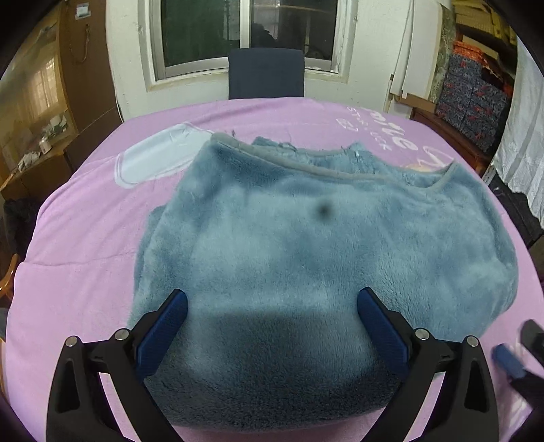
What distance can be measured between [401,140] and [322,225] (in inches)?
14.71

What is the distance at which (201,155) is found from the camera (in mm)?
156

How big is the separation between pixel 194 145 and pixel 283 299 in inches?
10.76

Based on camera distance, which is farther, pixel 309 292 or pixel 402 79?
pixel 402 79

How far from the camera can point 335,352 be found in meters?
0.089

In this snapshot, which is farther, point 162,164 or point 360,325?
point 162,164

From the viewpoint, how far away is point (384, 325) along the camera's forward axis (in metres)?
0.075

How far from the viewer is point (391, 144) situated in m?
0.327

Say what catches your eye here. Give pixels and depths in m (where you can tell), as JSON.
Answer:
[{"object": "dark blue chair", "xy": [266, 73], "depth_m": 0.856}, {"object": "pink blanket-covered table", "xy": [85, 245]}, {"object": "blue-grey fleece garment", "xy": [306, 245], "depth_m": 0.127}, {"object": "wooden cabinet", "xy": [36, 115]}, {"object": "window", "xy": [245, 30]}]

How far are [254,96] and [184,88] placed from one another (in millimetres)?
434

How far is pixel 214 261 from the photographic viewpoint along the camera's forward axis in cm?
12.0

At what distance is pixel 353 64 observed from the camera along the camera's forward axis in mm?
848

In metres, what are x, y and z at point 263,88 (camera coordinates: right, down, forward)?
(-0.048, -0.738, 0.907)

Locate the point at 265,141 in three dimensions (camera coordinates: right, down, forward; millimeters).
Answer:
(-8, -93, 204)

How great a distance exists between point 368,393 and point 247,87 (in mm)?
1183

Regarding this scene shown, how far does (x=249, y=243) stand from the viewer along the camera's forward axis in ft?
0.420

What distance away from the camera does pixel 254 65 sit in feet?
2.714

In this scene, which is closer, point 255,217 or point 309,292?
point 309,292
